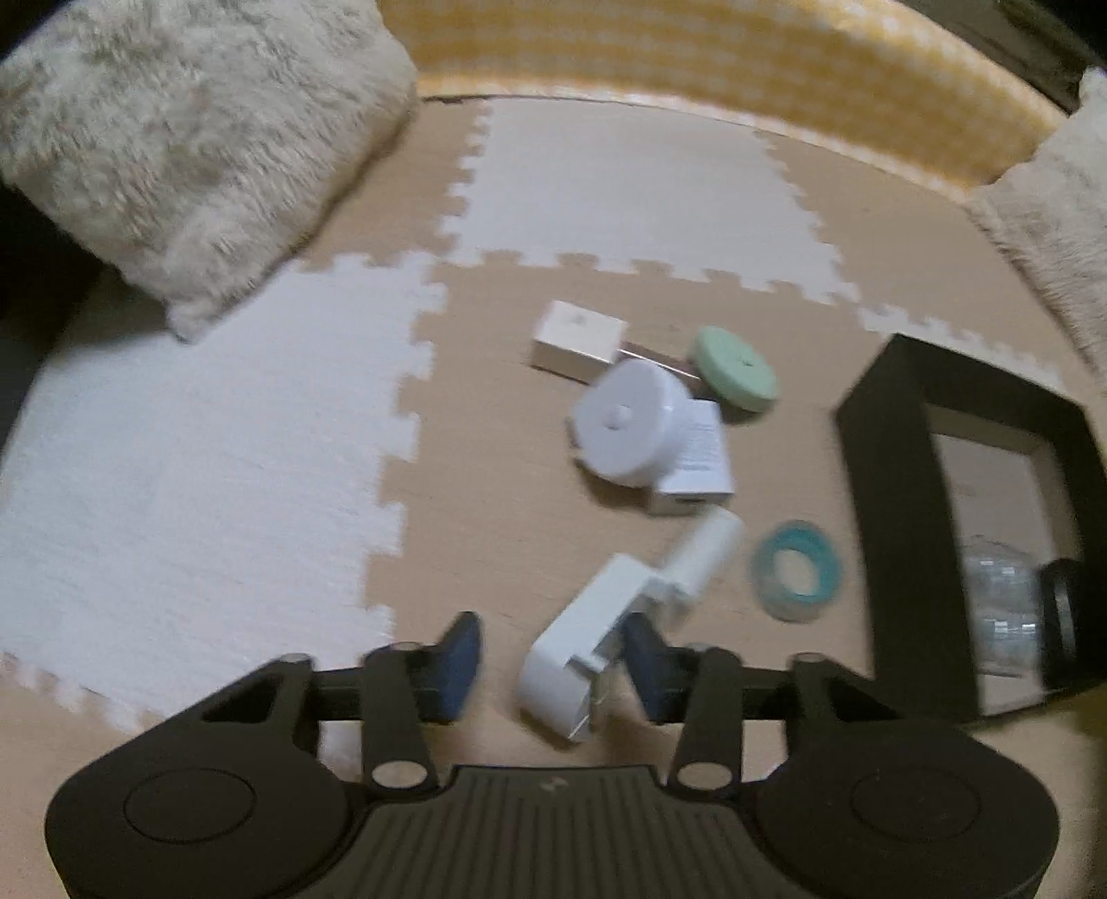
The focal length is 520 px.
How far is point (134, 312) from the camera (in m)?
0.27
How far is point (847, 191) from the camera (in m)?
0.38
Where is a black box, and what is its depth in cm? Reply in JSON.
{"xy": [885, 420], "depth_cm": 20.3}
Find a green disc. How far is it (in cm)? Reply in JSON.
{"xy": [728, 363], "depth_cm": 23.1}
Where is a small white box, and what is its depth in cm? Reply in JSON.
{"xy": [578, 341], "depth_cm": 23.9}
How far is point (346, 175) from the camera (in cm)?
30.0
